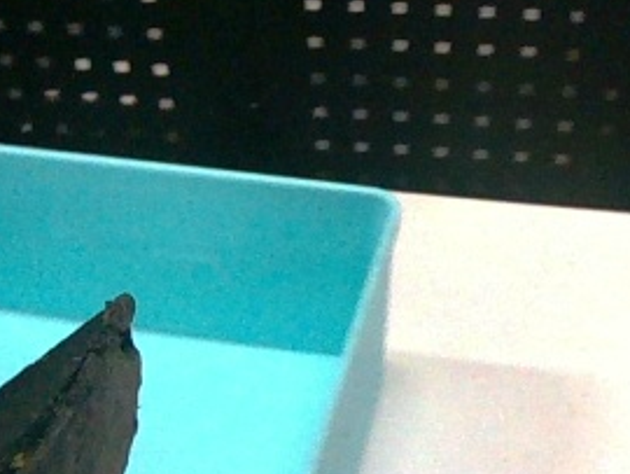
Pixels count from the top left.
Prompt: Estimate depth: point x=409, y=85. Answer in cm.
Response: Roughly 81.2 cm from the viewpoint.

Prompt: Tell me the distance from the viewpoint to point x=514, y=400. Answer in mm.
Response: Roughly 432 mm from the viewpoint.

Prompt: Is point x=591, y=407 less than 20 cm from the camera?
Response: No

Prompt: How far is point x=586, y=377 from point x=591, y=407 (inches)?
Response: Roughly 0.7 in.

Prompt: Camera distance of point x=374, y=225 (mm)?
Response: Around 404 mm.

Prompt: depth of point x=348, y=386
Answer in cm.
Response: It's about 34.2 cm away.

